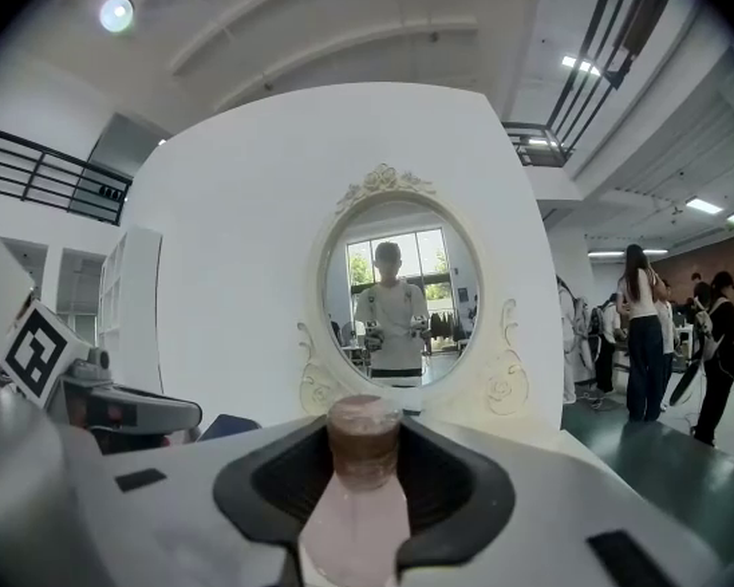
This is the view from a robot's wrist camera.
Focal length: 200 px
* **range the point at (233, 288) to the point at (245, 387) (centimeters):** 38.2
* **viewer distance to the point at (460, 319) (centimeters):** 48.9
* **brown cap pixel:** (364, 437)
